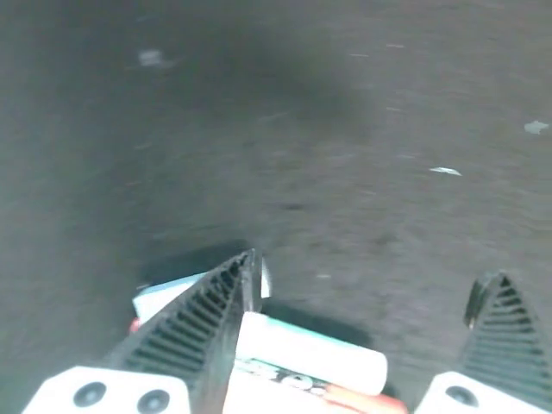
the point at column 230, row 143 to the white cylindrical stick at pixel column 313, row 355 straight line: 11.2 cm
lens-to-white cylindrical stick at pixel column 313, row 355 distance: 18.9 cm
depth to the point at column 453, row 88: 18.9 cm
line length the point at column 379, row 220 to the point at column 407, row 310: 5.0 cm
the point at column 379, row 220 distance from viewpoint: 19.7 cm
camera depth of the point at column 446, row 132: 19.1 cm
